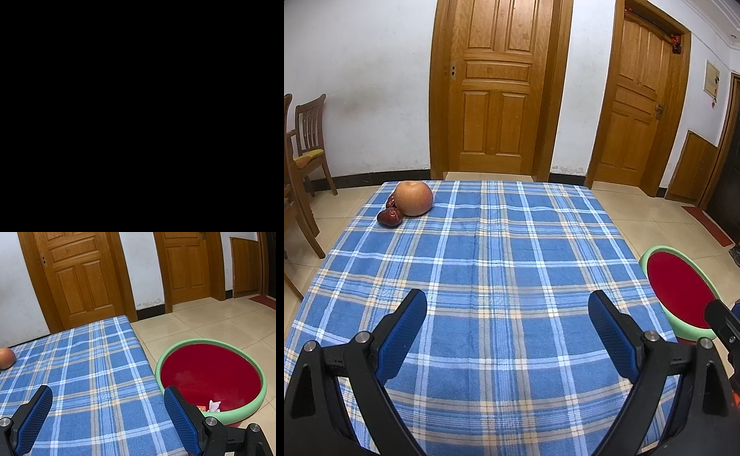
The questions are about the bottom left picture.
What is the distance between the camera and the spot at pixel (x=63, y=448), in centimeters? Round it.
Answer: The camera is 19 centimeters from the spot at pixel (x=63, y=448).
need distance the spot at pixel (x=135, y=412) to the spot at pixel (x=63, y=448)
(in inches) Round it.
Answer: About 5 inches.
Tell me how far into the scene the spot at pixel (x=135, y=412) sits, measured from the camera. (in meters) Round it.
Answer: 0.24 meters.
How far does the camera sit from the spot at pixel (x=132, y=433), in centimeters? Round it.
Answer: Around 21 centimeters.
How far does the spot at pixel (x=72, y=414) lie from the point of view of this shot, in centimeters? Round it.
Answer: Its depth is about 25 centimeters.
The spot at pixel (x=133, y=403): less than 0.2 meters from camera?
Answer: no
